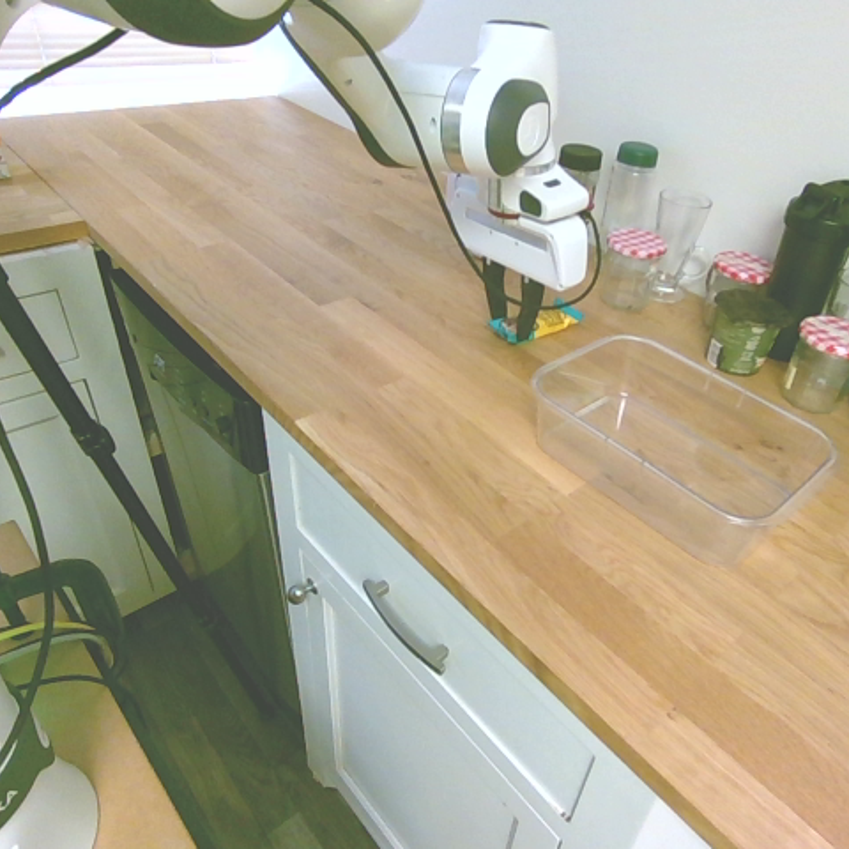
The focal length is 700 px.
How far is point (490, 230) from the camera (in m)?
0.82
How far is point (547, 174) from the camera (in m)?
0.74
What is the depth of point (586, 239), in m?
0.75
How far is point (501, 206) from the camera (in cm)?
75.1
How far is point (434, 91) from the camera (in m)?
0.63
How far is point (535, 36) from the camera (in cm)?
65.7
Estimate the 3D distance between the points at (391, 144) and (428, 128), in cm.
4.8
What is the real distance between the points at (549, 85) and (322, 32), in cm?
29.5
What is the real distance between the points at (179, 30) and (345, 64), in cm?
30.6
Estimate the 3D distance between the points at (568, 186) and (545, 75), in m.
0.11
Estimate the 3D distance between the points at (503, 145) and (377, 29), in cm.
19.7
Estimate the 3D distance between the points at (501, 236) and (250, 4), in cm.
52.7
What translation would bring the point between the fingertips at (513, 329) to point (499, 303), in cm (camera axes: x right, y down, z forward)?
-1.8, -3.3, -0.6
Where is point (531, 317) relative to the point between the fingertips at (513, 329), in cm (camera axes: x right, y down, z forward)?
2.0, -0.9, -4.5
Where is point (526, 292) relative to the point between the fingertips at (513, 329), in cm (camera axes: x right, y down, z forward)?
1.3, -3.5, -6.6
